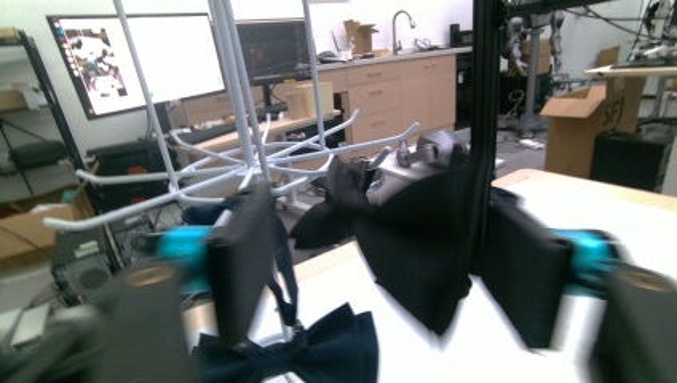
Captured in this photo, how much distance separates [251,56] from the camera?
176.9cm

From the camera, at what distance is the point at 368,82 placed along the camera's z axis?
2938 mm

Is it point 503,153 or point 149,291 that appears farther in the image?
point 503,153

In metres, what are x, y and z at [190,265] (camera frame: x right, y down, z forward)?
(-0.030, 0.015, 0.070)

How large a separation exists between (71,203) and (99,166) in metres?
0.440

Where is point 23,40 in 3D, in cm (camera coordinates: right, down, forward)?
(-187.8, -89.1, 205.5)

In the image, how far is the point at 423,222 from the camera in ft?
0.296

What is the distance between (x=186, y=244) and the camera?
0.240 ft

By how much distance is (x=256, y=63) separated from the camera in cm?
179.1

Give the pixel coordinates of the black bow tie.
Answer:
[415, 246]

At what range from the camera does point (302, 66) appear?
1.911 m

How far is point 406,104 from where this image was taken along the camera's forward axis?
320.4 cm

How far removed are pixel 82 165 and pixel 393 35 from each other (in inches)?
111.20

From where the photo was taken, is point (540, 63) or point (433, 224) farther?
point (540, 63)

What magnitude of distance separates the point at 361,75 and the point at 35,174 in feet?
8.033

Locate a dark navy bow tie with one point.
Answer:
(320, 353)

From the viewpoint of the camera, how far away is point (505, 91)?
346.1cm

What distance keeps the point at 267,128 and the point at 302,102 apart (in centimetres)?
21.4

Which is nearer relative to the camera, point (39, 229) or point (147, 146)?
point (39, 229)
